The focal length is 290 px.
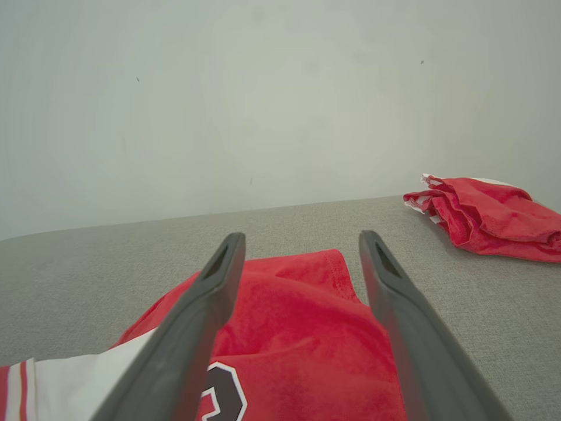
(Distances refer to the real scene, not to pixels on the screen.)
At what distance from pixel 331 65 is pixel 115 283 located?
500mm

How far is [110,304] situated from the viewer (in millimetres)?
315

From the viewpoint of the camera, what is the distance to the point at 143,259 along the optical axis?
0.39 metres

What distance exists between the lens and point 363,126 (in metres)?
0.58

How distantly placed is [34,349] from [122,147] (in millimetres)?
491

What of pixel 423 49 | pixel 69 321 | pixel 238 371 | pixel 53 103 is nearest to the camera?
pixel 238 371

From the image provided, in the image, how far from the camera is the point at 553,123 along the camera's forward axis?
0.52 m

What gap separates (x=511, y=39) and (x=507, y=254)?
1.521ft

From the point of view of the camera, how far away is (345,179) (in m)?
0.63

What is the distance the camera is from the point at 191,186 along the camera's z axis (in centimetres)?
68.6

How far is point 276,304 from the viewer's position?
0.23m

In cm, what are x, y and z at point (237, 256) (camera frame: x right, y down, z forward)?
(-1.4, 1.6, 9.9)

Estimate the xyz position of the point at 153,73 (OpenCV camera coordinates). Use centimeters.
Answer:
(-25.4, -27.3, 59.3)

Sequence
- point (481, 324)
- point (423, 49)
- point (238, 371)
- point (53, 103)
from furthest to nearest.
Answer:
point (53, 103)
point (423, 49)
point (481, 324)
point (238, 371)

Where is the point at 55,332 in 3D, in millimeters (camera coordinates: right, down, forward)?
(-218, 119, 292)

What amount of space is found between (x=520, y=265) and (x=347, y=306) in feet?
0.64

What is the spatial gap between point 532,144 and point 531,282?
1.540 ft

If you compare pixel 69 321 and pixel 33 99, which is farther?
pixel 33 99

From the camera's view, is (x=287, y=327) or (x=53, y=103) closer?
(x=287, y=327)

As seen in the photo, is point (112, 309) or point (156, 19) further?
point (156, 19)

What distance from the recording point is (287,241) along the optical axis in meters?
0.36

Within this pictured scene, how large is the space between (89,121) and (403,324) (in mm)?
767

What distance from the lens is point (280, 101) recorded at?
57.9 centimetres
